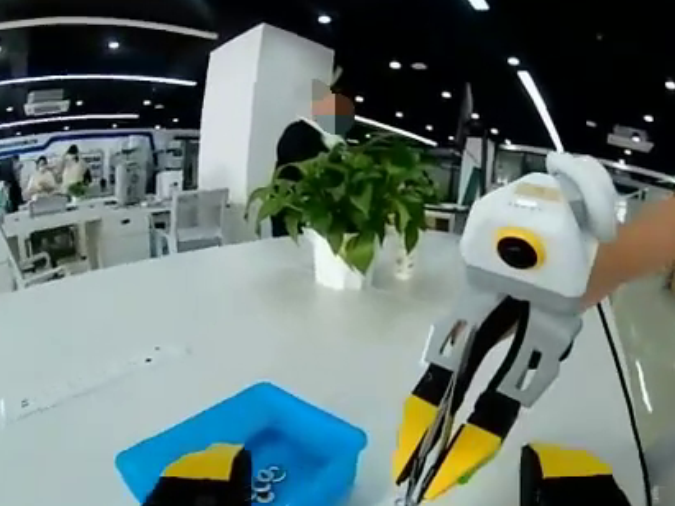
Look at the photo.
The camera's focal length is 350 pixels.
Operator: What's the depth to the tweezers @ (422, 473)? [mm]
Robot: Maybe 155 mm.
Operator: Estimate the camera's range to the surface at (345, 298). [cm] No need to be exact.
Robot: 71 cm.
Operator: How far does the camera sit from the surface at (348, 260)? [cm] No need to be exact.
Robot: Approximately 67 cm.
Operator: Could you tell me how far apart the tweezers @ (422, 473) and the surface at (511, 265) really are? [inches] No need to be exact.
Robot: My estimate is 5 in.
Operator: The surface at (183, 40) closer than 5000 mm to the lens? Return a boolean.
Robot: true
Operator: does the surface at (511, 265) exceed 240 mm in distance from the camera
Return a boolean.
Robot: false
